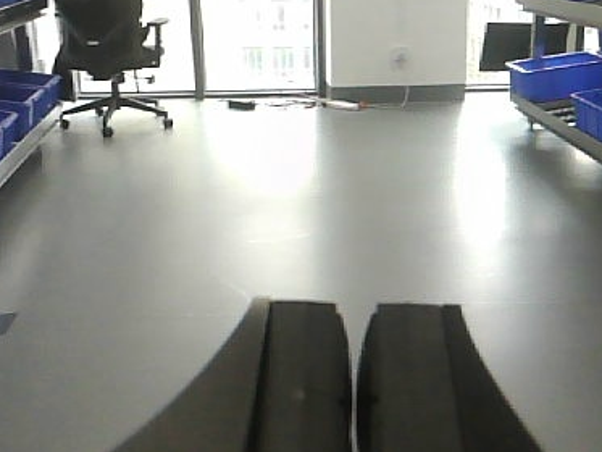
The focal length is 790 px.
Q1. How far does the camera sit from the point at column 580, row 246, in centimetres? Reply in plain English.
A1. In this image, the depth of the point at column 580, row 246 is roughly 260.9cm.

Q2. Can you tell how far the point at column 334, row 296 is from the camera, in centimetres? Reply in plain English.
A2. In this image, the depth of the point at column 334, row 296 is roughly 232.6cm.

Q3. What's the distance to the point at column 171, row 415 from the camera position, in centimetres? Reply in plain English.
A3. From where the picture was taken, the point at column 171, row 415 is about 8.8cm away.

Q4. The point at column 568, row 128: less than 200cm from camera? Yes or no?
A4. no

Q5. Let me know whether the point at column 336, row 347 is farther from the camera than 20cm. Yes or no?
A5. no

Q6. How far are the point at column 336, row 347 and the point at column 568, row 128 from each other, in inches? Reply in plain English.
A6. The direct distance between the point at column 336, row 347 and the point at column 568, row 128 works out to 136.6in.

